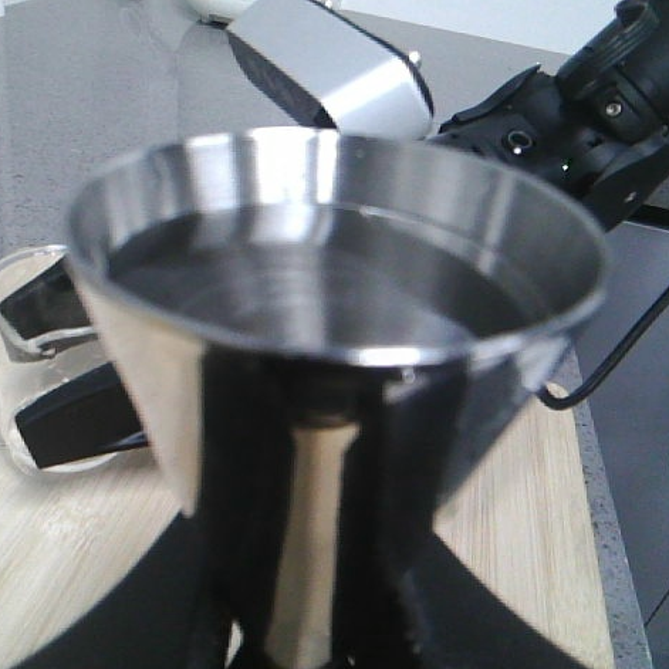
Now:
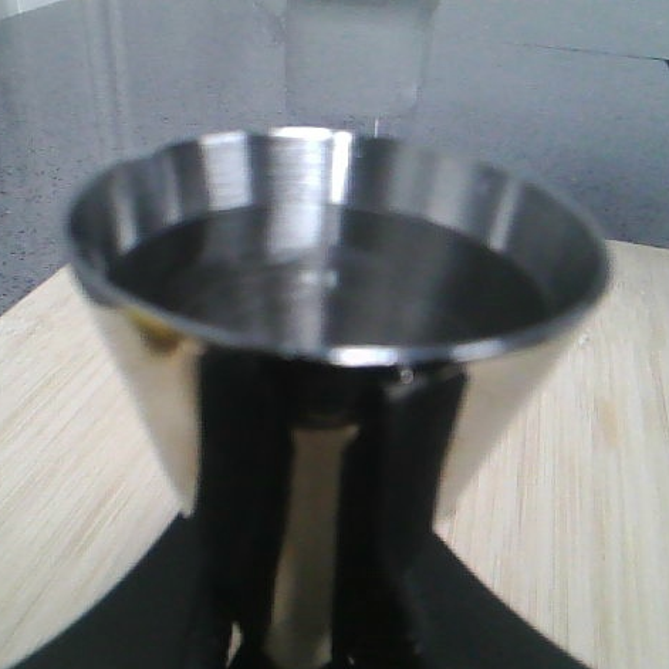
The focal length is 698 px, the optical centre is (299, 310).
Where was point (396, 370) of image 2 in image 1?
moved
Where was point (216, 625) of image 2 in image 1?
on the gripper
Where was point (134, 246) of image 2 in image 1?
moved
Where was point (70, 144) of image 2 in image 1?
out of view
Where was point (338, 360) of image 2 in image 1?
moved
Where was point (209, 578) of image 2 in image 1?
on the gripper
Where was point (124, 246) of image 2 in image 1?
moved
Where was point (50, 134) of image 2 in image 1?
out of view
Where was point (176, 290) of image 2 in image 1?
moved
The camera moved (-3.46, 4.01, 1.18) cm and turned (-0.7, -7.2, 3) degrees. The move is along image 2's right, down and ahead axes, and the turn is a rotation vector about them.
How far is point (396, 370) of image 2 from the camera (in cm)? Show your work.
Same point in image 1: it moved, so can't triangulate
Depth ≈ 5.4 cm
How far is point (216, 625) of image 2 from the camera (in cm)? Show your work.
Same point in image 1: it moves with the camera, so can't triangulate
Depth ≈ 7.4 cm
